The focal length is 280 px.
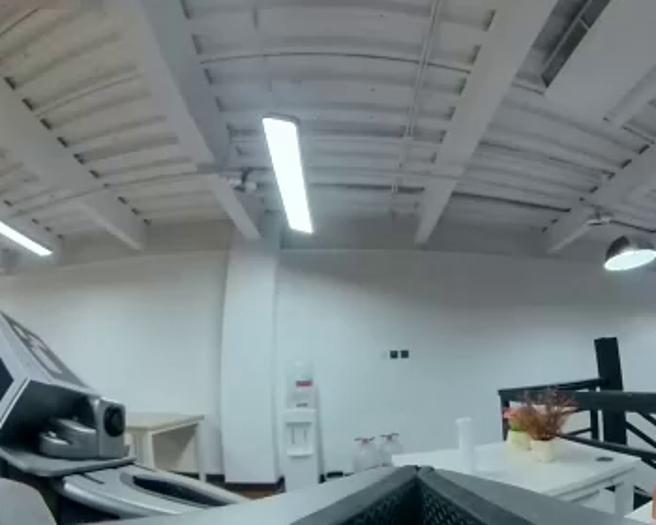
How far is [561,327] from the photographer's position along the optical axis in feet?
10.170

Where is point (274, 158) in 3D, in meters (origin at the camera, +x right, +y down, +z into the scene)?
(-0.382, -0.716, 2.045)

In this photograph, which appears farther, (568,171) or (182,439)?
(182,439)

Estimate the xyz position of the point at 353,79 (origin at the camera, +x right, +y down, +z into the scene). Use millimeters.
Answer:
(125, -1438, 2155)

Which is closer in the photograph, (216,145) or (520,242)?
(216,145)

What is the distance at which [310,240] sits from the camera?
12.820 feet

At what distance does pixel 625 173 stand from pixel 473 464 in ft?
11.496

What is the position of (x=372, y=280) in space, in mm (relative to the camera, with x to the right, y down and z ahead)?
(550, 220, 3632)

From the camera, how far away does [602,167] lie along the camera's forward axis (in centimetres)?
222.4

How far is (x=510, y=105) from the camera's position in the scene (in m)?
2.014

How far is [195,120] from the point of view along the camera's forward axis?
215.9cm

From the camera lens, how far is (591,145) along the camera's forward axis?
2.051m

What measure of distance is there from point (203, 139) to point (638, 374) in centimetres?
654.9

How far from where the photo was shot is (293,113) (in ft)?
8.341

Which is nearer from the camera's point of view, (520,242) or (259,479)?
(259,479)

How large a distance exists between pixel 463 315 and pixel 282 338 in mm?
2329

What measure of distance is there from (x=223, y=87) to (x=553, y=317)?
468.6 cm

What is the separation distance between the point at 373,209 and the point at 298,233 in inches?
40.83

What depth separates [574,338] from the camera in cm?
300.9

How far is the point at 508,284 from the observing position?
134.69 inches

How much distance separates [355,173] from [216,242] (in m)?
2.079
